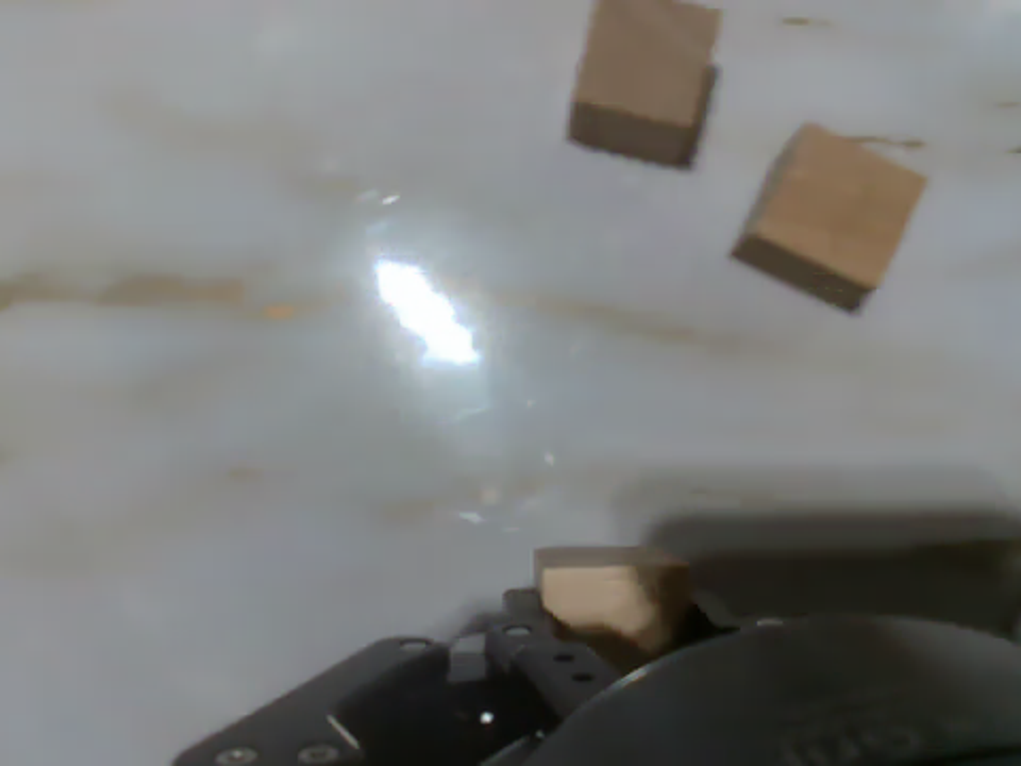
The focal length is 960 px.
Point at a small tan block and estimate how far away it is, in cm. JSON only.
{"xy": [828, 222], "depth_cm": 22.0}
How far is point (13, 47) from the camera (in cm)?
27.2
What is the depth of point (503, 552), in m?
0.253
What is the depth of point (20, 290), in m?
0.269
